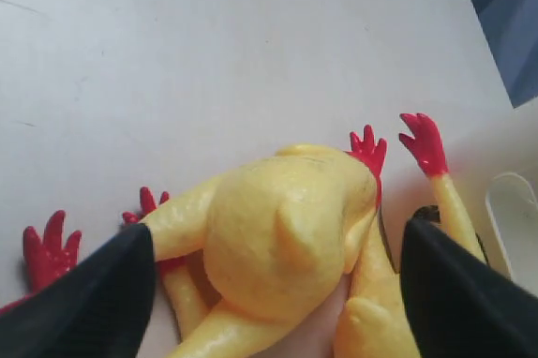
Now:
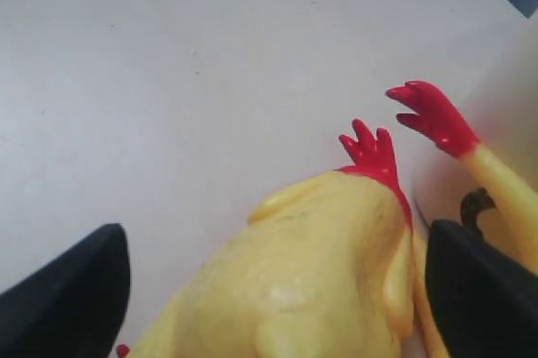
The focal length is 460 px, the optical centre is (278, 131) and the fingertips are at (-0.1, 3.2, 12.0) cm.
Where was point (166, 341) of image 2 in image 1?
[207, 197]
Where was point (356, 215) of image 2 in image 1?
[352, 178]
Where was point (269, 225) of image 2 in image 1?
[297, 158]
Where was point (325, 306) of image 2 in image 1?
[325, 209]
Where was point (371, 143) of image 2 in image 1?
[371, 147]
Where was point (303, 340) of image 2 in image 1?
[308, 218]
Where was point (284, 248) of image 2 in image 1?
[308, 171]
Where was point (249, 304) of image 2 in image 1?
[280, 189]
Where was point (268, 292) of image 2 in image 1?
[294, 188]
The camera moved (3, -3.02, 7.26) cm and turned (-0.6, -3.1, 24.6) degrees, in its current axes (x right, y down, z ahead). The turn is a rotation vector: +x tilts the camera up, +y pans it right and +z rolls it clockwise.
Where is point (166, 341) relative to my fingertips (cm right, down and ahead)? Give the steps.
In image 1: (207, 197)
Lens distortion: small
Corrected for the turn = (207, 197) rotated by (0.6, 3.1, -24.6) degrees = (264, 210)
Shift in y = 210 - 341 = -131 px
Pixels from centre = 210 - 131 = 79 px
Depth = (focal length * move down - pixels from centre * move ahead) / shift = (460 * (-3.02) - 79 * 7.26) / (-131) = (-1389.2 - 573.54) / (-131) = -1962.74 / (-131) = 15.0 cm
Right of the camera = (x - centre x) * depth / focal length = (166 - 278) * 15.0 / 460 = -3.7 cm
Down from the camera = (y - centre y) * depth / focal length = (341 - 131) * 15.0 / 460 = 6.8 cm
Offset = (right, down, depth) - fingertips = (-3.7, 6.8, 15.0) - (-0.1, 3.2, 12.0) = (-3.6, 3.6, 3.0) cm
Between the fingers? no
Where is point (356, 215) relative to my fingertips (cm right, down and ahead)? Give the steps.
In image 1: (352, 178)
Lens distortion: small
Corrected for the turn = (352, 178) rotated by (0.6, 3.1, -24.6) degrees = (389, 133)
Shift in y = 133 - 215 = -82 px
Pixels from centre = 133 - 131 = 2 px
Depth = (focal length * move down - pixels from centre * move ahead) / shift = (460 * (-3.02) - 2 * 7.26) / (-82) = (-1389.2 - 14.52) / (-82) = -1403.72 / (-82) = 17.1 cm
Right of the camera = (x - centre x) * depth / focal length = (356 - 278) * 17.1 / 460 = 2.9 cm
Down from the camera = (y - centre y) * depth / focal length = (215 - 131) * 17.1 / 460 = 3.1 cm
Offset = (right, down, depth) - fingertips = (2.9, 3.1, 17.1) - (-0.1, 3.2, 12.0) = (3.0, -0.1, 5.1) cm
Between the fingers? no
